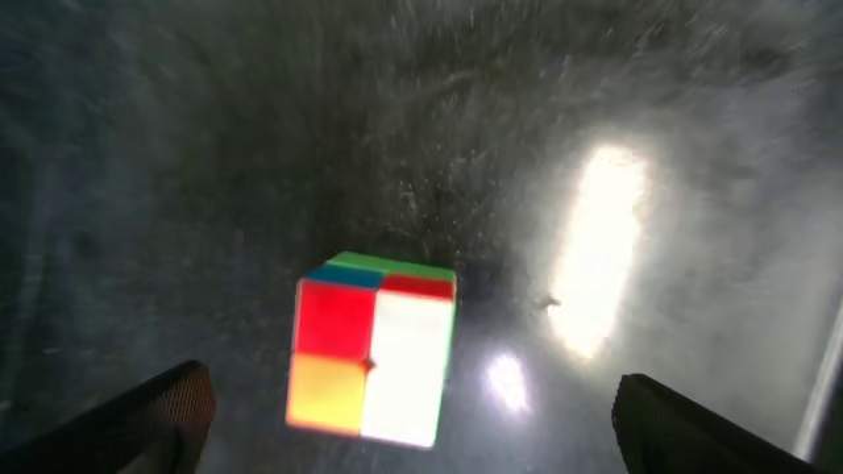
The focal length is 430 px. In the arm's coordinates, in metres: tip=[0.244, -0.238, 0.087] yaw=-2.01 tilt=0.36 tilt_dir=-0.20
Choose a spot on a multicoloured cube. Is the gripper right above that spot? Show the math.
Multicoloured cube: pixel (373, 349)
Going straight down, the gripper lands at: (431, 323)
Offset right in the picture ≈ -0.019 m
Offset up in the picture ≈ -0.010 m
Picture right, in the arm's axes = (cos(yaw), sin(yaw)) = (cos(-2.01), sin(-2.01)) = (-0.425, -0.905)
Picture up, in the arm's axes = (-sin(yaw), cos(yaw)) = (0.905, -0.425)
Move = offset right × picture right + offset up × picture up = -0.019 × (-0.425, -0.905) + (-0.010) × (0.905, -0.425) = (-0.001, 0.021) m
Target = tip + move = (0.244, -0.238) + (-0.001, 0.021) = (0.243, -0.217) m
Length of the move = √((-0.001)² + 0.021²) = 0.021 m
Lined up (within 0.02 m)? 0.021 ≥ 0.02, so no
